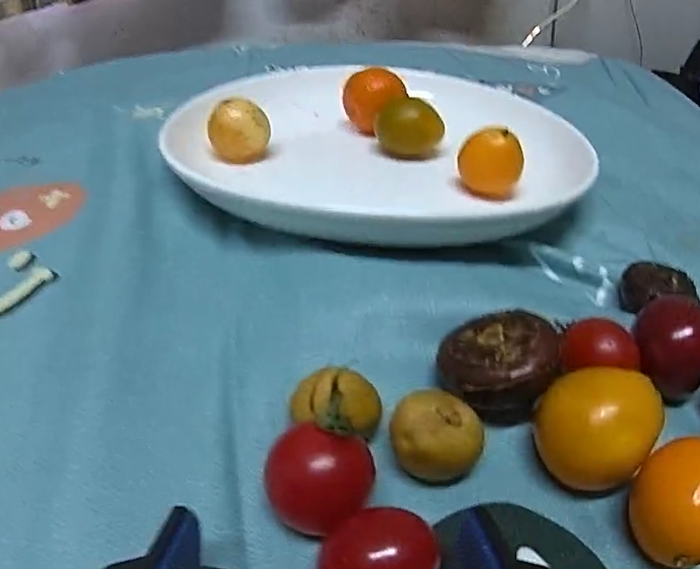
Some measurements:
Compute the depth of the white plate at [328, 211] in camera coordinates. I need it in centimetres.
21.0 cm
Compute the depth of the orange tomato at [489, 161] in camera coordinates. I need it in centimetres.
26.8 cm
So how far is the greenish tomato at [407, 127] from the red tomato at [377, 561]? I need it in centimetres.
25.4 cm
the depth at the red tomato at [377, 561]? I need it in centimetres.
10.7 cm
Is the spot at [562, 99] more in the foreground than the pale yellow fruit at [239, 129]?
No
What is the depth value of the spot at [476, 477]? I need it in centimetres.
14.7 cm
